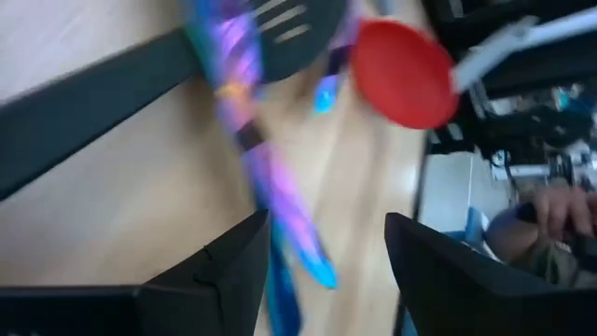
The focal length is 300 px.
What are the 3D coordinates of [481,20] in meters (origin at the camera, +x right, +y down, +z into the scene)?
(0.233, -0.194, 0.385)

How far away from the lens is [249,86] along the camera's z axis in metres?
0.130

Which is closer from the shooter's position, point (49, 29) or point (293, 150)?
point (49, 29)

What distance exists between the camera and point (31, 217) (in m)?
0.088

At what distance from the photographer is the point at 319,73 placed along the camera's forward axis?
0.680 feet

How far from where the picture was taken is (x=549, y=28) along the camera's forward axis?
13.96 inches

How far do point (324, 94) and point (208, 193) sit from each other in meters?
0.095

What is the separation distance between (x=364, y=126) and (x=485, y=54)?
0.803 feet

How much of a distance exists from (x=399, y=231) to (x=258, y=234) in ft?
0.141

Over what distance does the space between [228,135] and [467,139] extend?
527 millimetres

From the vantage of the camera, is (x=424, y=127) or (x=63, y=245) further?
(x=424, y=127)

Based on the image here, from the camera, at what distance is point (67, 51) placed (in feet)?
0.326

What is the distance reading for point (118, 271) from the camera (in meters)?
0.104

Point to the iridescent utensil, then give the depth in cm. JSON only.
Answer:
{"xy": [271, 182], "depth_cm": 13.3}

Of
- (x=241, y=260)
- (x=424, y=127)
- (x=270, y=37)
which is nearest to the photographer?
(x=241, y=260)

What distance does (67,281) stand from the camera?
0.306 ft

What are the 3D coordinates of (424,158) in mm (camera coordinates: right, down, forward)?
(144, -15, 351)

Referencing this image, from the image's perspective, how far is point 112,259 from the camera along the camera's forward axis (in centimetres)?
10.3
